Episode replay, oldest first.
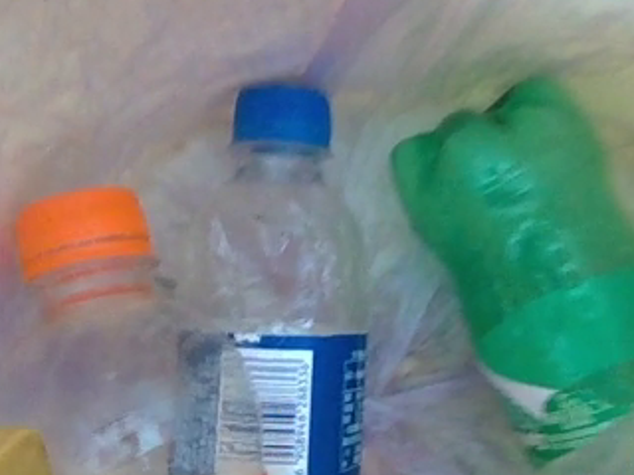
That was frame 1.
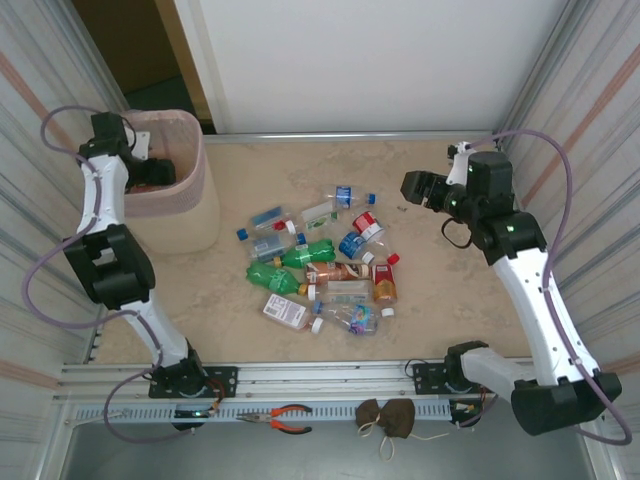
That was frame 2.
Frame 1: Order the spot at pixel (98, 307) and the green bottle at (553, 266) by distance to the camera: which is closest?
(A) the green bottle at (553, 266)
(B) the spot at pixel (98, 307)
B
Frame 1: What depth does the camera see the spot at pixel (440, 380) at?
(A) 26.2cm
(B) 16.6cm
A
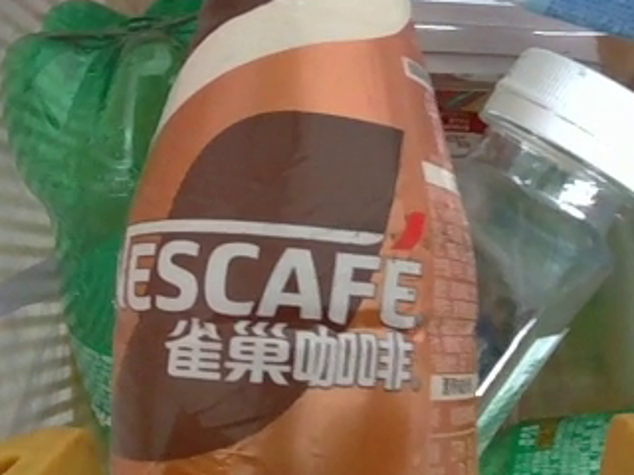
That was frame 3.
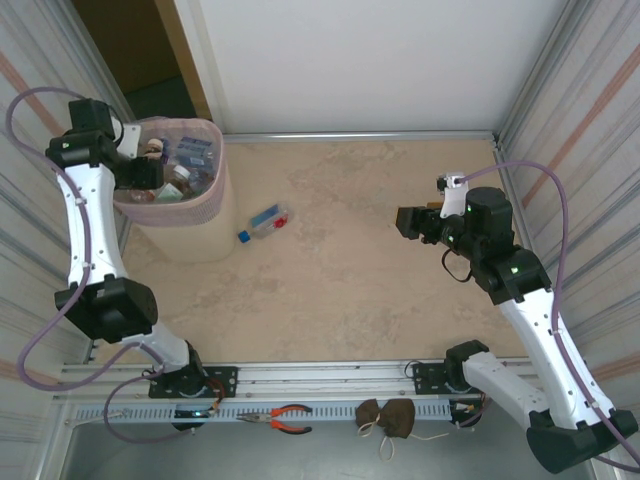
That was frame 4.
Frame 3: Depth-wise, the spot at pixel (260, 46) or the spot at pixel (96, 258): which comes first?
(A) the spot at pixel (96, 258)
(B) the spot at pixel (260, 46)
B
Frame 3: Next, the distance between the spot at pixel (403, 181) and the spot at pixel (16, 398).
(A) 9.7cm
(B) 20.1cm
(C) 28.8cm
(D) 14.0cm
A
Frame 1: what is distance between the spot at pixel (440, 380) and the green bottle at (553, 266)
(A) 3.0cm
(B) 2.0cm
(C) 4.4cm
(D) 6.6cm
D
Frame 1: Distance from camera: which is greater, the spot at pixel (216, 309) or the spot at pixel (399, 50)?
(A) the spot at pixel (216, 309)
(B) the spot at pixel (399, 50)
A
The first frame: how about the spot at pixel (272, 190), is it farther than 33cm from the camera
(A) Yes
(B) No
B
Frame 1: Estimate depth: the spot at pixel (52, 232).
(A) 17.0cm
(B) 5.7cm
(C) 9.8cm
A
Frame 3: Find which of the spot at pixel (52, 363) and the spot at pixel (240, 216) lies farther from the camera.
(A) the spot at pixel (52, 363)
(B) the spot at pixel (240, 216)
A
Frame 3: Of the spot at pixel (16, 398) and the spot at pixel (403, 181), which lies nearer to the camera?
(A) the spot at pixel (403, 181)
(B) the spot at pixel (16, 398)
A
